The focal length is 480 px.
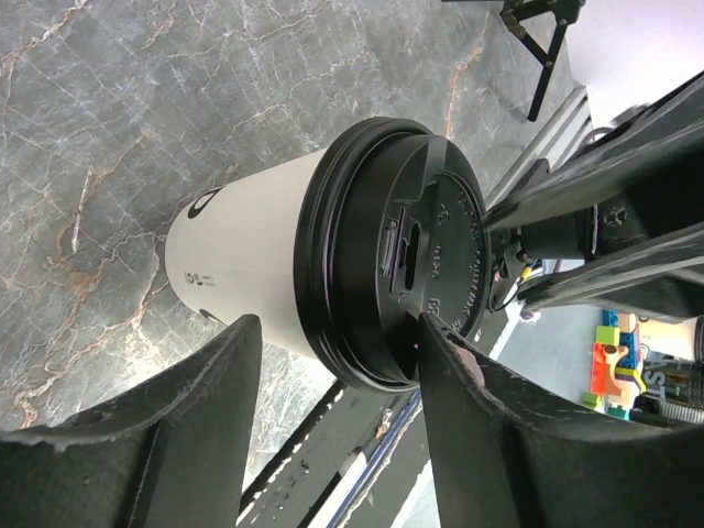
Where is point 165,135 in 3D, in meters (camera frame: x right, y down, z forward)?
(-0.083, -0.057, 0.209)

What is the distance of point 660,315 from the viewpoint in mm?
157

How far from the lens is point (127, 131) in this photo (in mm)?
196

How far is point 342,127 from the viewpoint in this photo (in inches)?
11.59

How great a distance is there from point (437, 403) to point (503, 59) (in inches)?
17.34

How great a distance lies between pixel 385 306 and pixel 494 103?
386 mm

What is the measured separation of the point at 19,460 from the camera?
41 millimetres

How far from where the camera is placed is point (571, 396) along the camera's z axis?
2.068 feet

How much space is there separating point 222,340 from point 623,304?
12.0cm

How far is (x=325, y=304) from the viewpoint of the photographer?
4.87 inches

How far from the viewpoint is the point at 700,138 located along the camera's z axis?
133 millimetres

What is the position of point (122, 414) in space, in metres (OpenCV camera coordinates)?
(-0.037, 0.024, 0.075)

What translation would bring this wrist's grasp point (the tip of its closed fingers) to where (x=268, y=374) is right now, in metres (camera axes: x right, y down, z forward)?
(-0.040, 0.040, 0.105)

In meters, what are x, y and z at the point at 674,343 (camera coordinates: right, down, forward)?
(0.544, 0.134, 0.804)

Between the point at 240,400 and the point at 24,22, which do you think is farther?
the point at 24,22

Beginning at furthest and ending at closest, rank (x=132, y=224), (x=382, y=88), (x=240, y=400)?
(x=382, y=88)
(x=132, y=224)
(x=240, y=400)

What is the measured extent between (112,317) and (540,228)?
0.38 metres

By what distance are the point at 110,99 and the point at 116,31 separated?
2.9 centimetres

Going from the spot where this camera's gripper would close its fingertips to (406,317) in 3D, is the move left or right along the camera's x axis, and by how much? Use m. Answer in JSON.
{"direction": "right", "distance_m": 0.021}

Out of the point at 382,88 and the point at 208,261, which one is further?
the point at 382,88

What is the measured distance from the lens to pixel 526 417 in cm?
7.3

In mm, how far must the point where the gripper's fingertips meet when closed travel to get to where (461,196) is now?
62

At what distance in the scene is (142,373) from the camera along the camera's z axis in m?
0.20

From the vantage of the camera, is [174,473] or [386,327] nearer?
[174,473]

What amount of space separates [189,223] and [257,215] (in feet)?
0.18

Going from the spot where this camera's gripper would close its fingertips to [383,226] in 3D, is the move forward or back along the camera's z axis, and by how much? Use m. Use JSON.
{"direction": "back", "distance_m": 0.026}

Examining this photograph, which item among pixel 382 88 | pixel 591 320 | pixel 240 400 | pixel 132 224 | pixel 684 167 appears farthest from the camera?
pixel 591 320
